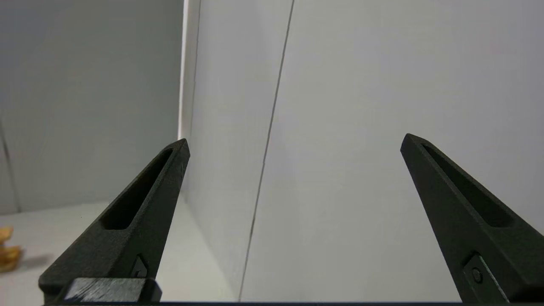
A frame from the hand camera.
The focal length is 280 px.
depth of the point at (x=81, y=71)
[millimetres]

~656mm

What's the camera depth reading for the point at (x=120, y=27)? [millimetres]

~659mm

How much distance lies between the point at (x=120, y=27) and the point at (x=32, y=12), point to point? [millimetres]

~160mm

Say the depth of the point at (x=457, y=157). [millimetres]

~210mm

